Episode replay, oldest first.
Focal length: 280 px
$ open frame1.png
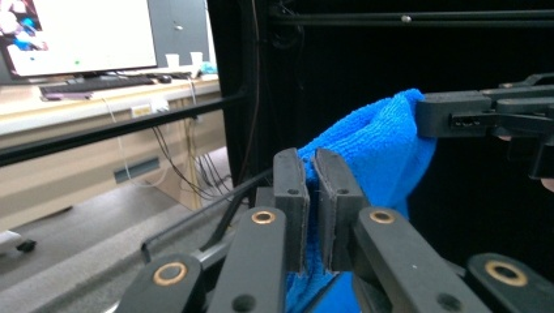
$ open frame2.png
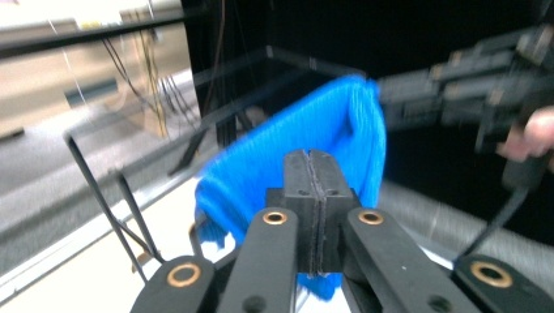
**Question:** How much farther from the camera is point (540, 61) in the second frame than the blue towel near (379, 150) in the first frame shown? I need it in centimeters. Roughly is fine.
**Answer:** 4cm.

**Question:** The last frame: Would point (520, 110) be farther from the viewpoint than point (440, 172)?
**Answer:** No.

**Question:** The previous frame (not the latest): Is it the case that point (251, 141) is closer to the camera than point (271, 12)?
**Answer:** No.

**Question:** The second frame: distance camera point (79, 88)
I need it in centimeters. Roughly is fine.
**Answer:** About 116cm.

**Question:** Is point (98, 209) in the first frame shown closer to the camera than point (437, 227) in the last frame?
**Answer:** No.

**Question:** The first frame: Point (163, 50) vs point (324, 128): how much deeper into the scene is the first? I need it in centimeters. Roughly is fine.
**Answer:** About 295cm.

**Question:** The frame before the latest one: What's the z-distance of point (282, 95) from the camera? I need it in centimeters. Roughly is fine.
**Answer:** About 138cm.

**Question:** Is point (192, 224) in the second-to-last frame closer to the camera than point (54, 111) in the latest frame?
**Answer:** No.

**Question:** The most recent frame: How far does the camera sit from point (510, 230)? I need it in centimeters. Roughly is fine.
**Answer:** About 118cm.

